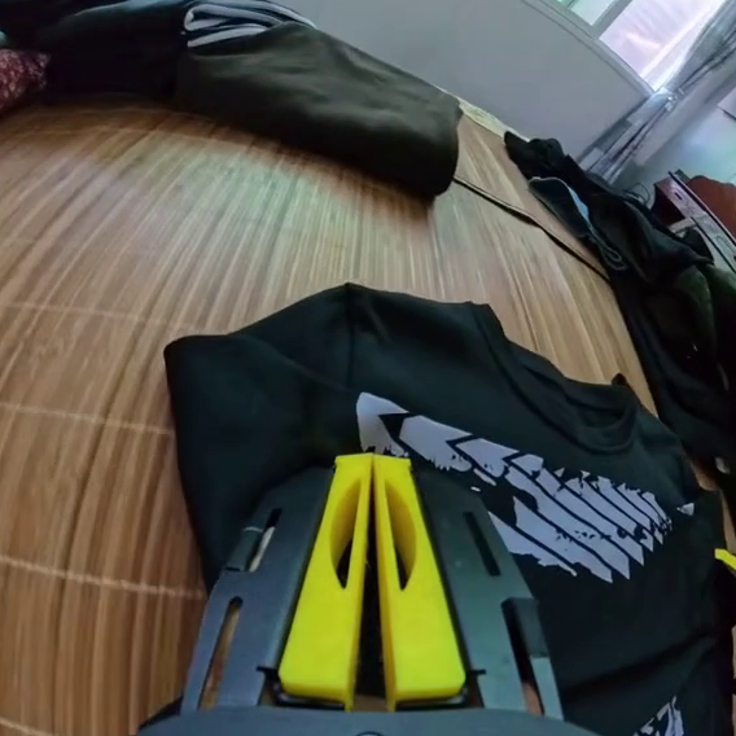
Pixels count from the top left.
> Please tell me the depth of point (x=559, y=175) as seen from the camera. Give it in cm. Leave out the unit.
72.8
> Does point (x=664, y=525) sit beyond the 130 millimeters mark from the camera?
Yes.
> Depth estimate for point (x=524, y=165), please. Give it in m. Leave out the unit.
0.795
